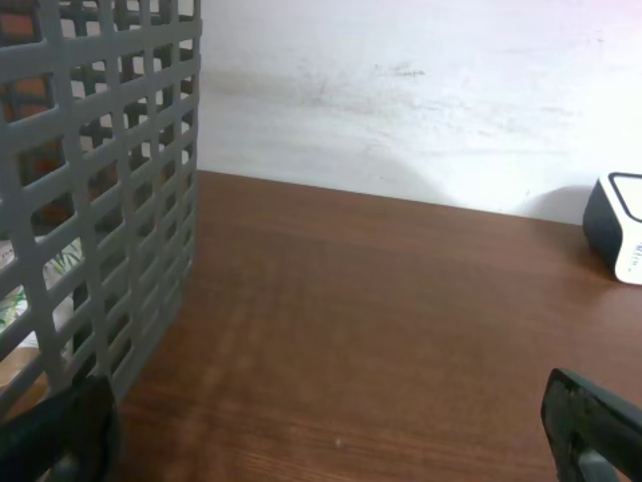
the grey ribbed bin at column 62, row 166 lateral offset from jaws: left: 11.2 cm
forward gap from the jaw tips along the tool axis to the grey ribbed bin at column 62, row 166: 10.4 cm
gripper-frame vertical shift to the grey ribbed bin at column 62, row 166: up: 2.1 cm
